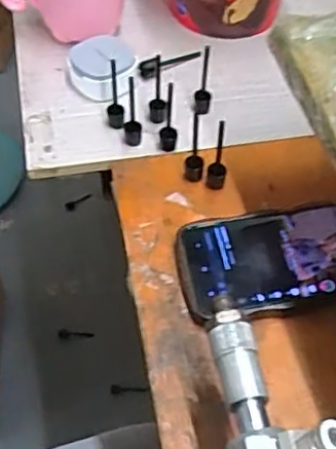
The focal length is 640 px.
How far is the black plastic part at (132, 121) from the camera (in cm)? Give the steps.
Edges: (132, 76), (131, 147)
True size ≈ 5.5 cm
Size in the image = sqrt((132 - 131)^2 + (147 - 76)^2) = 71 px
Depth = focal length * true size / size in the image = 640 * 5.5 / 71 = 49.6 cm
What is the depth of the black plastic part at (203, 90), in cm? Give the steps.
Edges: (207, 46), (200, 115)
True size ≈ 5.6 cm
Size in the image = sqrt((207 - 200)^2 + (115 - 46)^2) = 69 px
Depth = focal length * true size / size in the image = 640 * 5.6 / 69 = 51.9 cm
